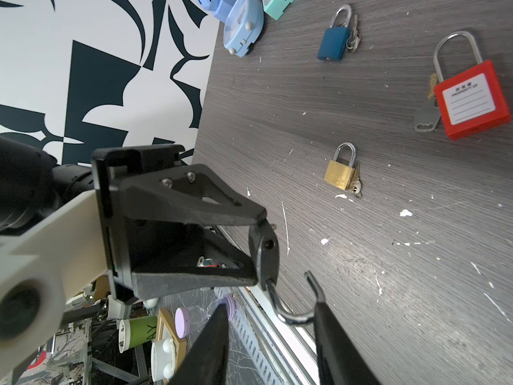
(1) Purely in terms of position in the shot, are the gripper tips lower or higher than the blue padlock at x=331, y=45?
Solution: lower
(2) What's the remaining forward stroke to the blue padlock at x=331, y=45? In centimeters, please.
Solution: ~28.1 cm
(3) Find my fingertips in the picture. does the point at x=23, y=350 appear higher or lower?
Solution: lower
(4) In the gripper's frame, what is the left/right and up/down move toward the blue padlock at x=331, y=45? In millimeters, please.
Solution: 80 mm to the right; 107 mm up
